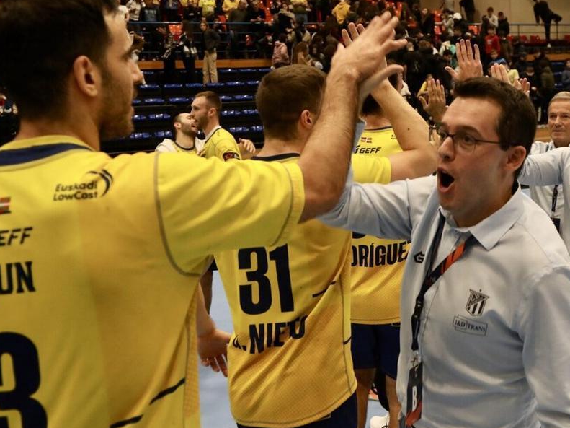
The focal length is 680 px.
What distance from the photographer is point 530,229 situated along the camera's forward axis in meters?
1.94

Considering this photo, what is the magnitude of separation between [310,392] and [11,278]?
1.48 m

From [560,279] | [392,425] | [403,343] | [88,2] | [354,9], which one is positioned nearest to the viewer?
[88,2]

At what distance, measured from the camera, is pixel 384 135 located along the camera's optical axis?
14.3 ft

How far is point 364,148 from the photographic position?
4325 mm

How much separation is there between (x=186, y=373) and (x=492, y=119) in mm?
1152

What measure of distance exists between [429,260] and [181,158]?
37.4 inches

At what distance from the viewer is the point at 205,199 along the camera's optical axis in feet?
4.67

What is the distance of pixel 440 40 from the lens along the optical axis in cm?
1996

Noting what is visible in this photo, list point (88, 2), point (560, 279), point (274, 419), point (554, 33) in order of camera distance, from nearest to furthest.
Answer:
1. point (88, 2)
2. point (560, 279)
3. point (274, 419)
4. point (554, 33)

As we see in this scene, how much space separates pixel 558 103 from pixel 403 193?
3.07 metres

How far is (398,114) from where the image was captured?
2732mm

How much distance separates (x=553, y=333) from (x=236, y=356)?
4.39 ft

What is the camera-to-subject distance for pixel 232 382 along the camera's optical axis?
274 centimetres

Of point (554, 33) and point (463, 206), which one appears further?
point (554, 33)

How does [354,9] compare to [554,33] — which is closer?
[354,9]

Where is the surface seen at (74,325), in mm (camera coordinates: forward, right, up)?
(1427, -434, -229)

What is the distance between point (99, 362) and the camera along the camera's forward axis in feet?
4.76

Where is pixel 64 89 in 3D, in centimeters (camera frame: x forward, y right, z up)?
(150, -48, 27)

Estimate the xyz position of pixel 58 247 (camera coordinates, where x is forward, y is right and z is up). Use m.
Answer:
(1.40, -0.46, -0.07)

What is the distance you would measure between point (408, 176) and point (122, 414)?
5.40 feet

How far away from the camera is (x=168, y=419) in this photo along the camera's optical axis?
5.14 feet
